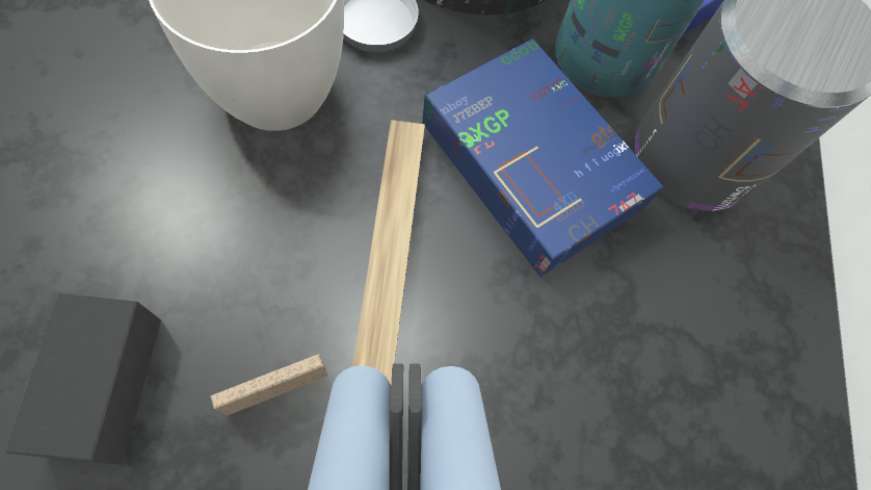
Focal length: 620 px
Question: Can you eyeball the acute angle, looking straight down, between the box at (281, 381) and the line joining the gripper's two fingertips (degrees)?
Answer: 23°

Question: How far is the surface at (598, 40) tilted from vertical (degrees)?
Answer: 0°

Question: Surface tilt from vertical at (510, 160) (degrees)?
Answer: 90°

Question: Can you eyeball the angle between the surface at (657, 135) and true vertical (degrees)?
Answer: 0°

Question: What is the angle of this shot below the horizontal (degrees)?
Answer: 68°

